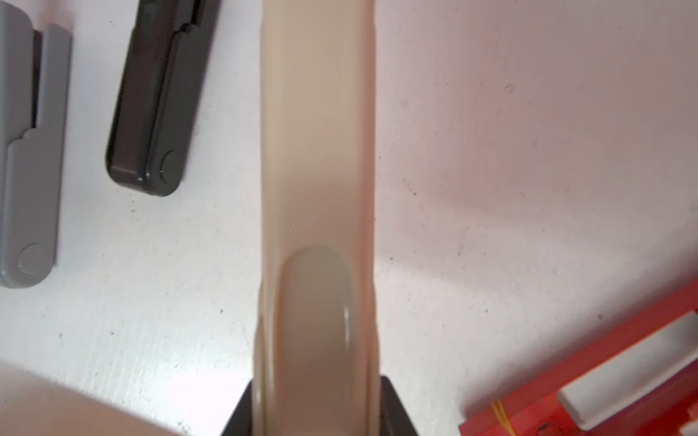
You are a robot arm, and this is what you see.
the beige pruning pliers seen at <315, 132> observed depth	7.0cm
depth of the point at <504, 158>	17.1cm
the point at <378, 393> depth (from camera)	8.1cm
